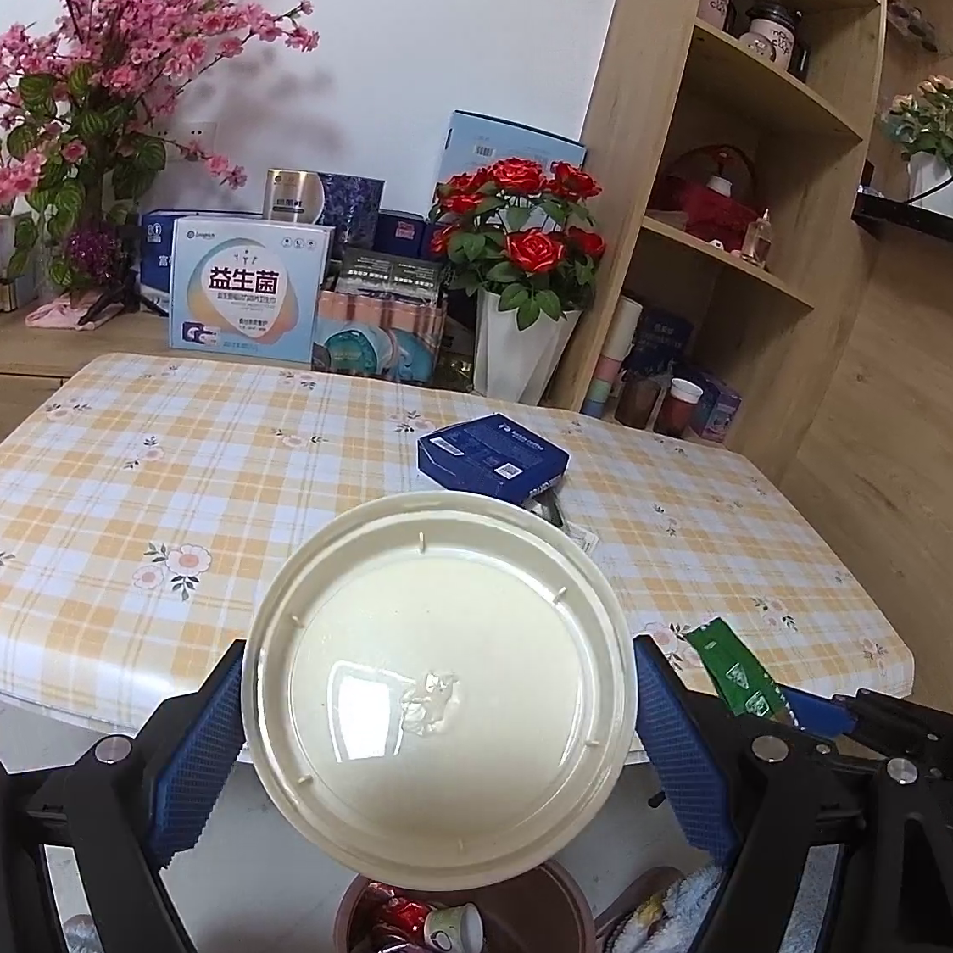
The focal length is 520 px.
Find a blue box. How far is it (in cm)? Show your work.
Pixel: (492, 455)
Endpoints: (420, 440), (564, 472)
Span in pixels = √((564 − 420)² + (472 − 440)²) = 148 px
Actual span ≈ 16.9 cm
Distance = focal length × actual span / span in pixels = 520 × 16.9 / 148 = 59.4 cm
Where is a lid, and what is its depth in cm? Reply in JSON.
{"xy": [440, 688], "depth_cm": 10.8}
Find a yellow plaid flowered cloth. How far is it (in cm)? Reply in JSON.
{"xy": [91, 571], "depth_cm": 35.9}
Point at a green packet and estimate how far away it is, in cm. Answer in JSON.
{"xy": [746, 688], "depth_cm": 21.4}
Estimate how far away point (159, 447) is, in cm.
52.0
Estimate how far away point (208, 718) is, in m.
0.084
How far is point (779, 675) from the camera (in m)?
0.430
